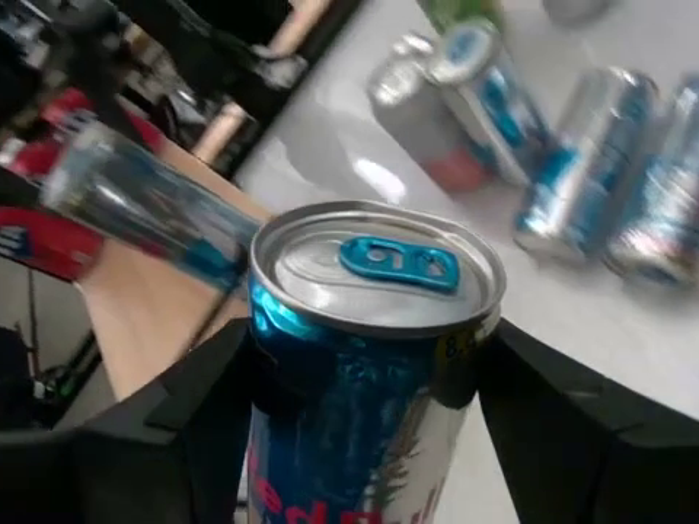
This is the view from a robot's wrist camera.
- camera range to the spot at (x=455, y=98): 327mm
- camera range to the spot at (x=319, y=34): 720mm
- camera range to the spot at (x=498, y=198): 413mm
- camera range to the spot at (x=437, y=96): 349mm
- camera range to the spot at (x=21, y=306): 3479mm
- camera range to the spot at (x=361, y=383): 80mm
